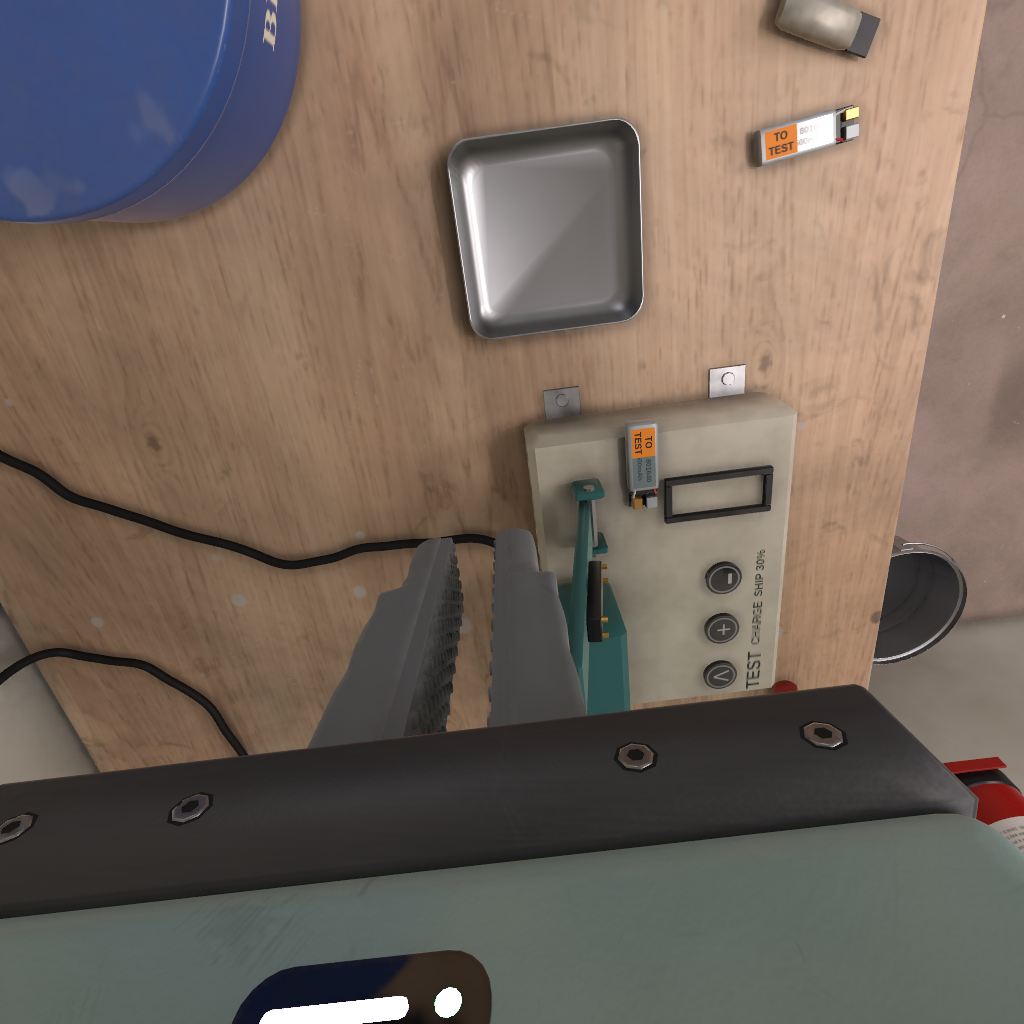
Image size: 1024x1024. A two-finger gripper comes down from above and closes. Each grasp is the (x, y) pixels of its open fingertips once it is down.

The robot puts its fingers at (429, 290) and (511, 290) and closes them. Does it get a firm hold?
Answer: Yes

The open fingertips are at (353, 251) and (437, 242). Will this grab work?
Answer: No

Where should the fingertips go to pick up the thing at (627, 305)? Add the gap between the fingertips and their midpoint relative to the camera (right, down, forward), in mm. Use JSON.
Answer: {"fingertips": [[602, 228], [656, 221]], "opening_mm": 29, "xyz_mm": [63, -153, 312]}

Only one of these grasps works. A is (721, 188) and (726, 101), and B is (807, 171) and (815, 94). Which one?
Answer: B

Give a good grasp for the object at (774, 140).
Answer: [[800, 91], [803, 179]]

